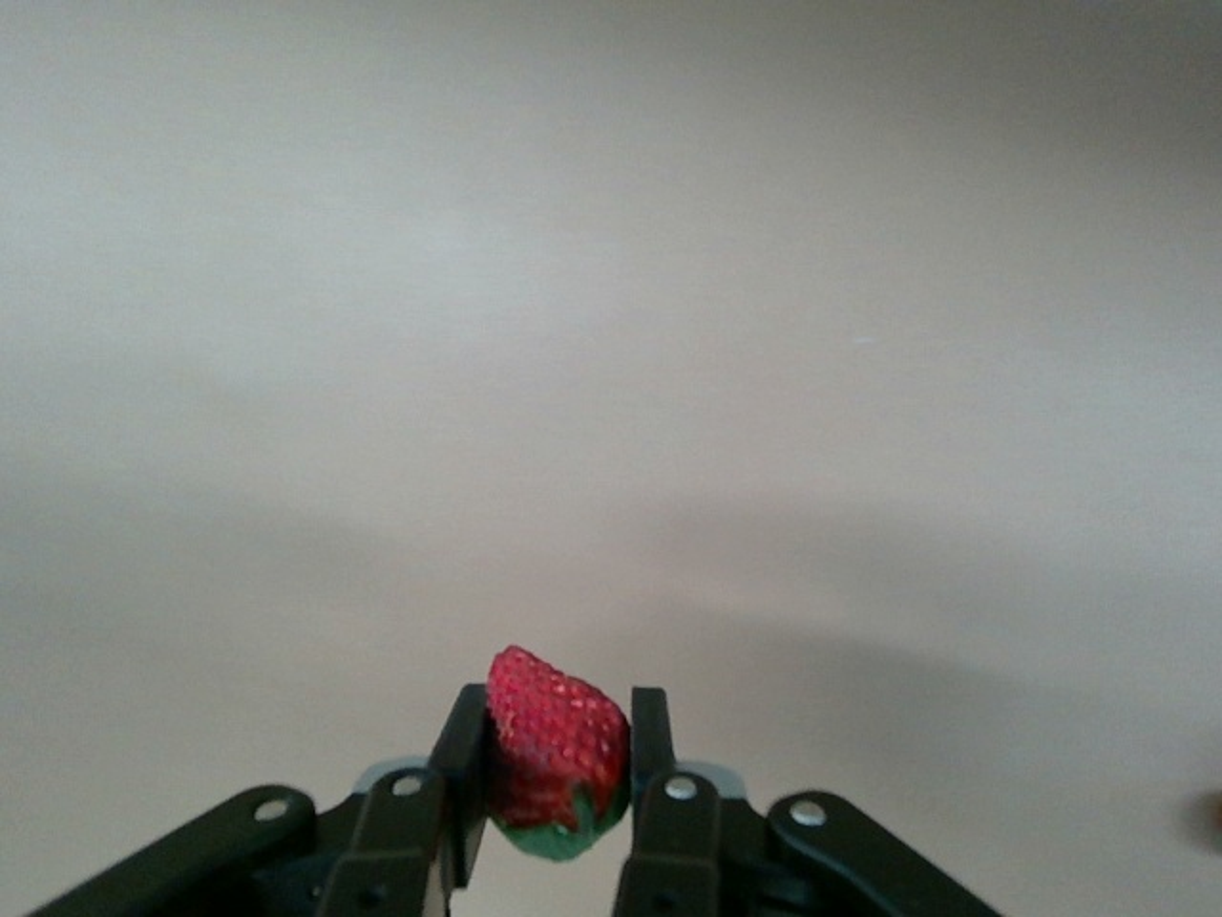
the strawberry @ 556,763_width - 1 inch.
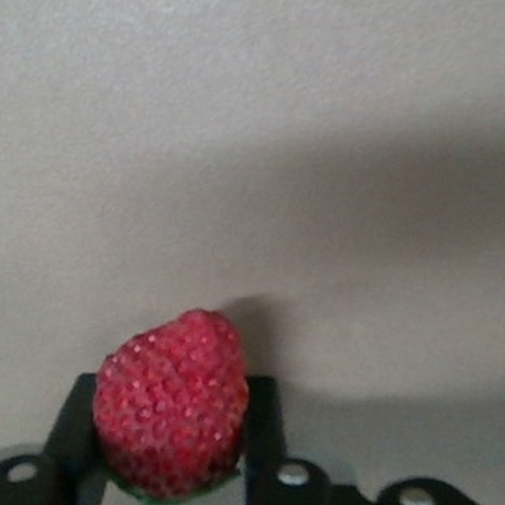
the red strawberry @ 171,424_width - 1 inch.
